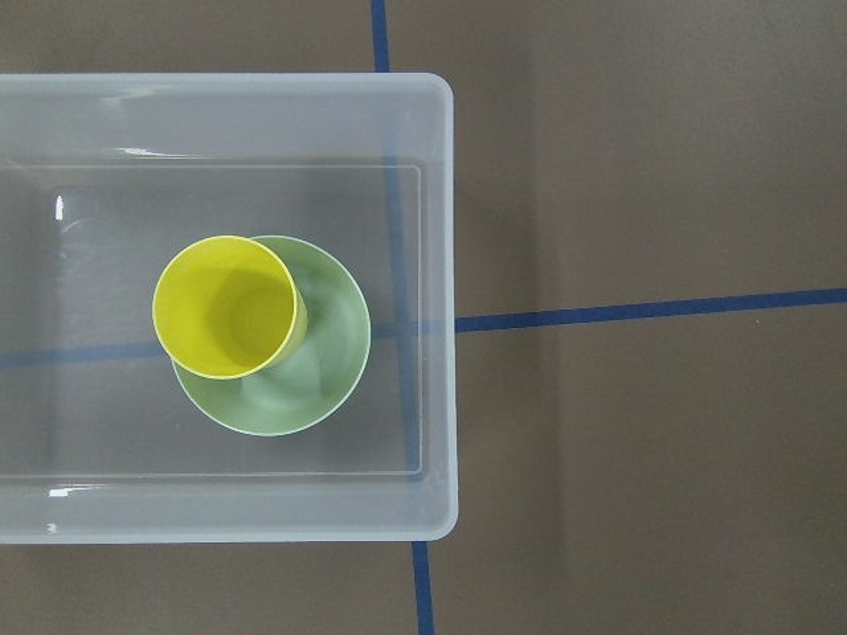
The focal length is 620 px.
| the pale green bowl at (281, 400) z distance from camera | 407 millimeters |
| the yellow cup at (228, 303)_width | 88 millimeters |
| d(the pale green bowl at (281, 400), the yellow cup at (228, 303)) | 72 millimeters |
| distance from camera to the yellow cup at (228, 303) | 401 millimeters |
